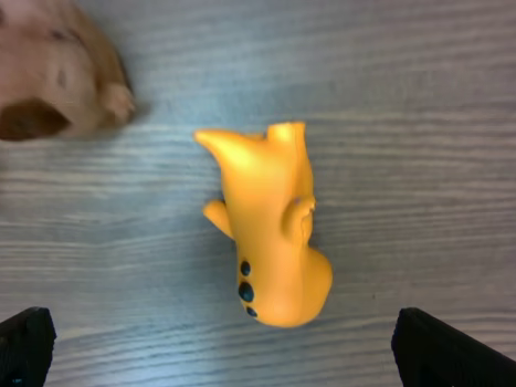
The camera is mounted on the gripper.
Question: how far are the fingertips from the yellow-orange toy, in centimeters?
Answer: Measured from the fingertips, the yellow-orange toy is 13.6 cm away.

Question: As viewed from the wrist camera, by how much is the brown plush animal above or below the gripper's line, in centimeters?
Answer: For the arm to point straight at the brown plush animal, its up/down shift in the gripper's own frame is 5.2 cm up.

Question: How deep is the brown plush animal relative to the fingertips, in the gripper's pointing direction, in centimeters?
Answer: The forward distance from the fingertips along the gripper's axis to the brown plush animal is 11.6 cm.

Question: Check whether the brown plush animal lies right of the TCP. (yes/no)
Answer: no

